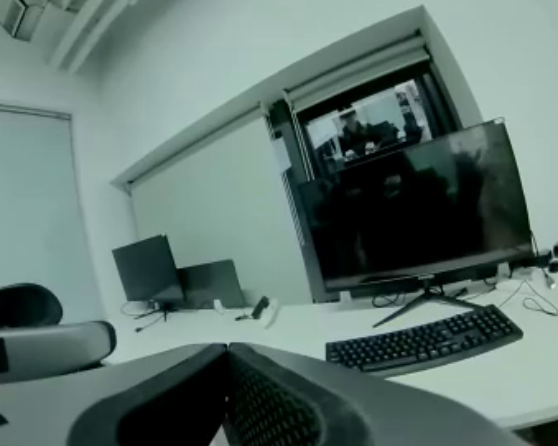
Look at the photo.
[request] How far is pixel (199, 178) to pixel (262, 221)? Give it in meters. Tell me briefly.
[reply] Straight line: 0.50 meters.
[request] Could you work out the distance between pixel (300, 181) and pixel (333, 183)? Give it in meters. Tell me briefly.
[reply] roughly 0.55 meters
[request] is the camera less than 0.8 meters away from pixel (199, 178)
Return a boolean.
[reply] False
[request] What distance separates pixel (76, 229) from pixel (122, 223)? Give it in meters. Tell me briefly.
[reply] Roughly 0.38 meters.
[request] Between pixel (300, 181) and pixel (333, 183), which is at greater depth? Answer in a sentence.
[reply] It's pixel (300, 181).
